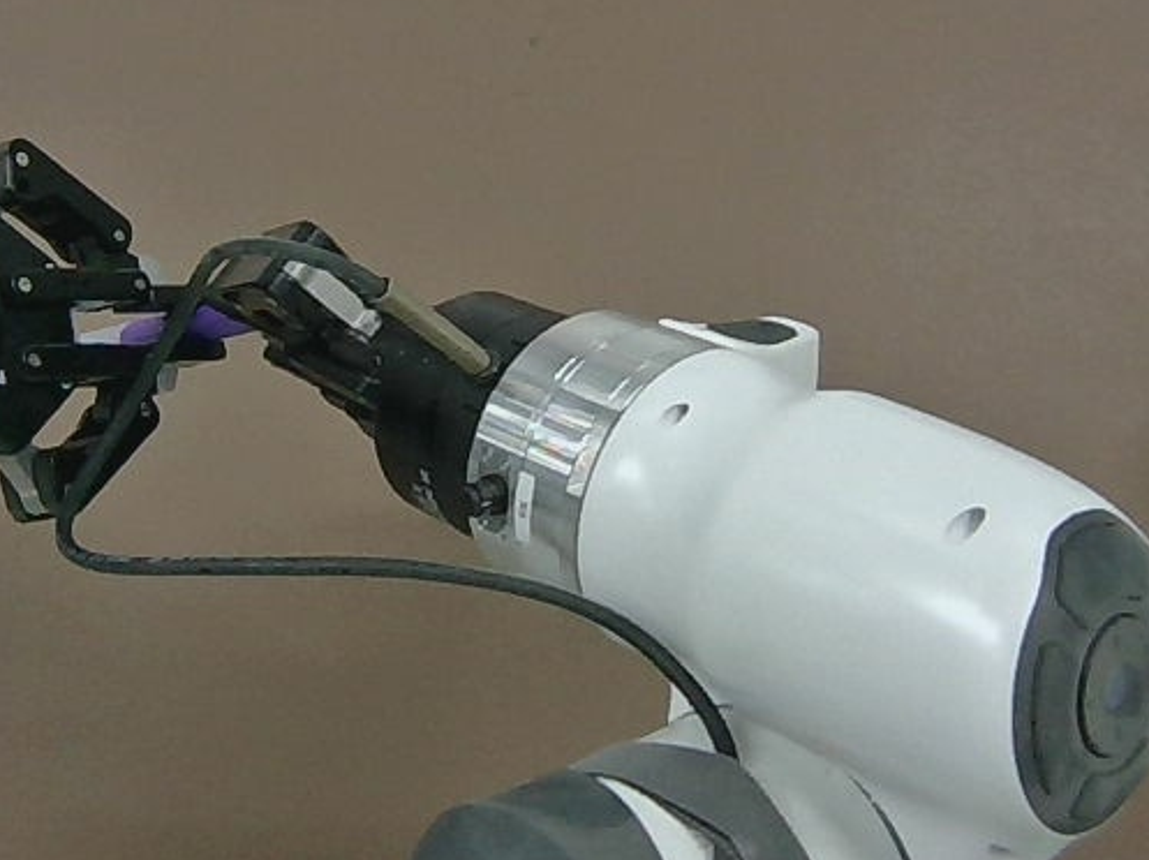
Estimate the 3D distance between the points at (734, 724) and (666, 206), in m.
0.515
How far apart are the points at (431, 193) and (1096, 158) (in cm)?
37.8
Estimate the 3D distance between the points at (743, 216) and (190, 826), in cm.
44.9
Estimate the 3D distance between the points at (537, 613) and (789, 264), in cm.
24.0
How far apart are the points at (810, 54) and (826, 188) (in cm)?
8.0
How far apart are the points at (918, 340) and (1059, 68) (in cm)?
18.1
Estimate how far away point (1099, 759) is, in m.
0.355
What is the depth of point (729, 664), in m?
0.387
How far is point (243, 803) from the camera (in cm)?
84.5
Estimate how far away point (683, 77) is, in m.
0.905
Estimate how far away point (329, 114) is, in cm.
89.9
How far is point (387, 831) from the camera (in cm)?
84.5
